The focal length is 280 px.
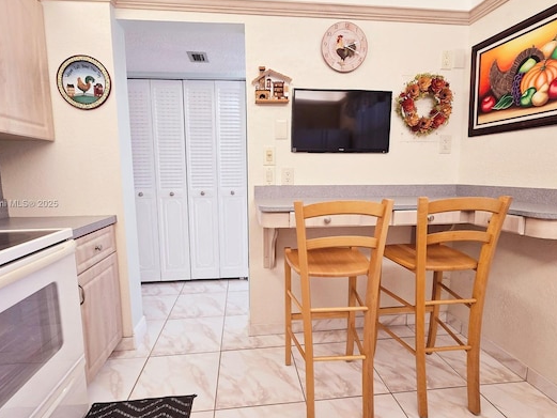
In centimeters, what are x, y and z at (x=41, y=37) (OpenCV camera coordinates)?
(-138, -99, 154)

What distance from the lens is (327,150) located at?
6.53 ft

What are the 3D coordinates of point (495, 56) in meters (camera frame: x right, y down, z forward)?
(1.34, -0.96, 1.84)

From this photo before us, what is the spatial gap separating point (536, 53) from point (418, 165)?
0.82 metres

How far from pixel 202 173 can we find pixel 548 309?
8.91 feet

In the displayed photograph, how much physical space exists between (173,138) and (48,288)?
1.99 m

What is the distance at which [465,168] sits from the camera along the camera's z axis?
2.10 m

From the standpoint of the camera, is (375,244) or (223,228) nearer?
(375,244)

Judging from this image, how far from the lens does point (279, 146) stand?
195 cm

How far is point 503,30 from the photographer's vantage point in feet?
5.93

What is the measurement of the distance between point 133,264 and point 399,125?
2.13 metres

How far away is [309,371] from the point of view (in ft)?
4.23

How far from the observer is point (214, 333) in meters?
2.11

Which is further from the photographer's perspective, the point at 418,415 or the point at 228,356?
the point at 228,356

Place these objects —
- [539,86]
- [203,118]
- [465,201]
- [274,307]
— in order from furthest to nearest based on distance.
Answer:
1. [203,118]
2. [274,307]
3. [539,86]
4. [465,201]

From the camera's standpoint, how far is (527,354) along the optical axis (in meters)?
1.69

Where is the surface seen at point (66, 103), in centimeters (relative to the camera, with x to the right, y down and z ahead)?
(-130, -65, 165)

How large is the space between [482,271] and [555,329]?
58 centimetres

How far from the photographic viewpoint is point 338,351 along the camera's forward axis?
1933 millimetres

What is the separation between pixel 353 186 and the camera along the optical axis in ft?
6.69

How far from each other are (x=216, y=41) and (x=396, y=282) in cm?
235

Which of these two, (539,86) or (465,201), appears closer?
(465,201)

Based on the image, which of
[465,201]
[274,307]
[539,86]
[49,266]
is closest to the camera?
[49,266]
